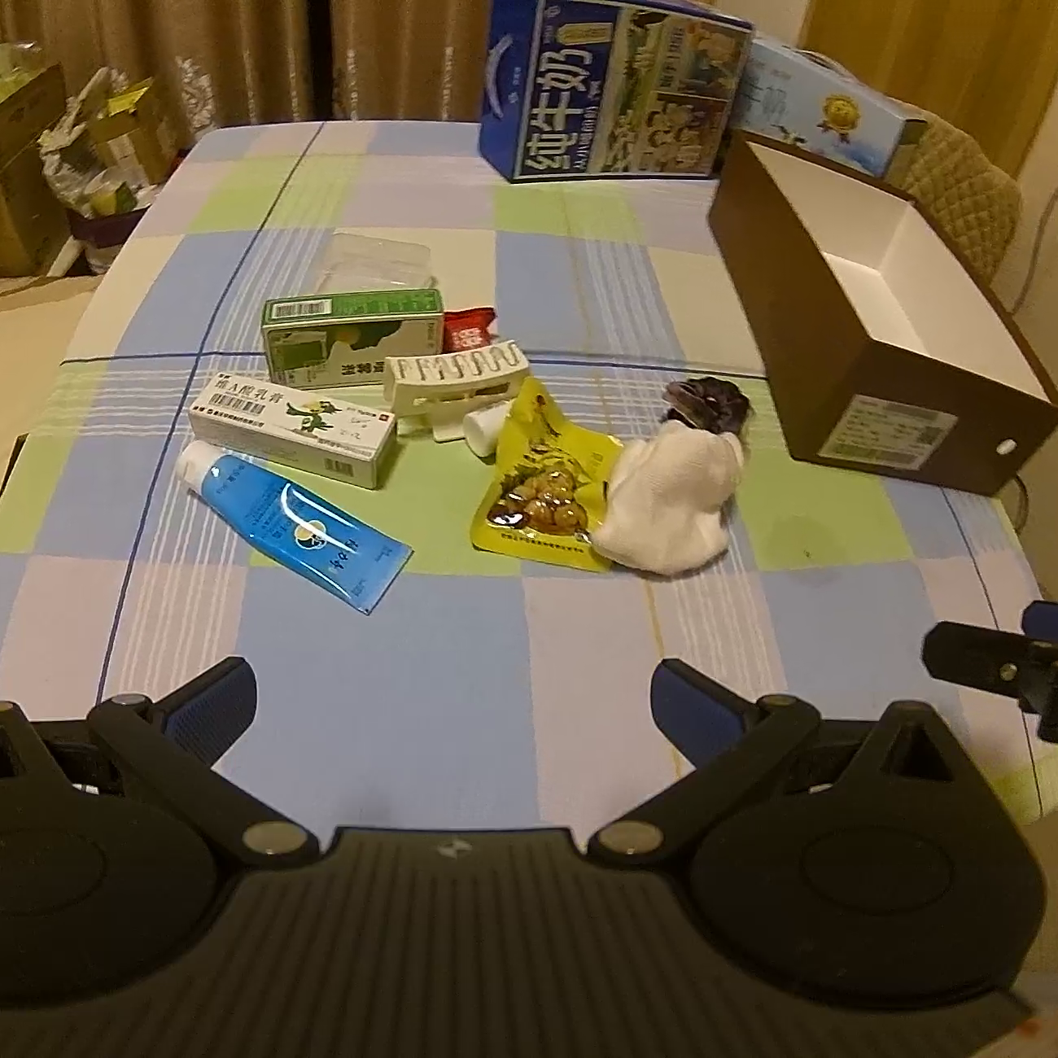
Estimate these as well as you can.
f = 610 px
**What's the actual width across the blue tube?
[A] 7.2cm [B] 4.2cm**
B

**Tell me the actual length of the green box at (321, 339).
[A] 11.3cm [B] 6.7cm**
A

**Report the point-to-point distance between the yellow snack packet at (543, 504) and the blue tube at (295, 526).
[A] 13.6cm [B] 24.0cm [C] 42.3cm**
A

